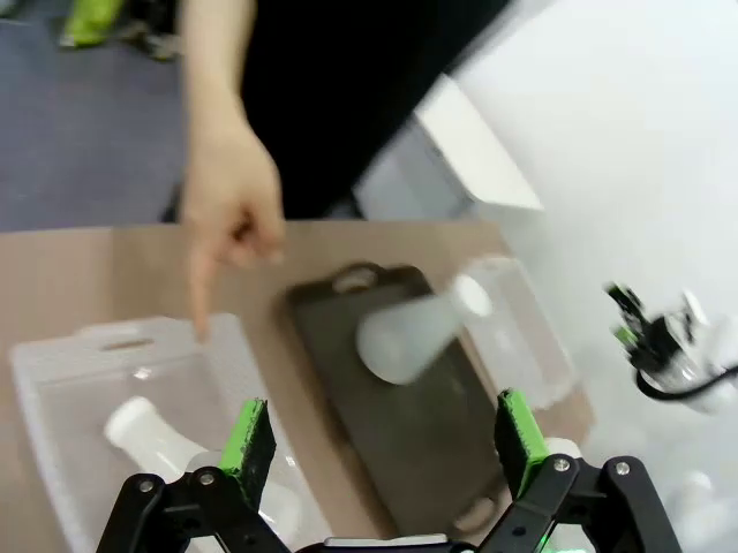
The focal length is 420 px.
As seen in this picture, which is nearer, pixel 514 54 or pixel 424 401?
pixel 424 401

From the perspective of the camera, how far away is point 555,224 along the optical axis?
1.600m

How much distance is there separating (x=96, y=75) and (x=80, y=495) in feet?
6.132

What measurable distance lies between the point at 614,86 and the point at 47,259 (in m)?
1.783

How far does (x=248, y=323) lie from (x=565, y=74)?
164.9 centimetres

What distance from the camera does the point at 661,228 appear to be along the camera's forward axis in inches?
50.75

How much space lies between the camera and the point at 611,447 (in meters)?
1.550

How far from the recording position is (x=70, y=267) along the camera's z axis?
0.356m

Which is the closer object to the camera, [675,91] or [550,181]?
[675,91]

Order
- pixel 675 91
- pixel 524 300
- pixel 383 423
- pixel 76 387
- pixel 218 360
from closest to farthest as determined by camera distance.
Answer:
pixel 76 387, pixel 218 360, pixel 383 423, pixel 524 300, pixel 675 91

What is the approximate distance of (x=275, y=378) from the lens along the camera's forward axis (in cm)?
45.3

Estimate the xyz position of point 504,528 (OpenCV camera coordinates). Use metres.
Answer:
(0.028, 0.051, 0.073)

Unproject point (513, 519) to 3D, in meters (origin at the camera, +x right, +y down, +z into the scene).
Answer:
(0.031, 0.050, 0.075)

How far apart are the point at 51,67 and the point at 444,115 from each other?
171.0 centimetres

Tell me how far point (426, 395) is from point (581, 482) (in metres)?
0.514

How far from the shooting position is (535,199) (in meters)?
1.503

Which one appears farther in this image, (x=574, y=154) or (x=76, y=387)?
(x=574, y=154)

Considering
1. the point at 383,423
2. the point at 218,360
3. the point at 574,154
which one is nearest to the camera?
the point at 218,360

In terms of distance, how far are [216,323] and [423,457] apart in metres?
0.333

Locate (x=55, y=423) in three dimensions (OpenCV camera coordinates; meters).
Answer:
(-0.275, 0.125, 0.280)

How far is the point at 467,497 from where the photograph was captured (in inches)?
21.10

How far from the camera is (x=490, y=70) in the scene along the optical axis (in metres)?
1.702

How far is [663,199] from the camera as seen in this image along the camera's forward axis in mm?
1264
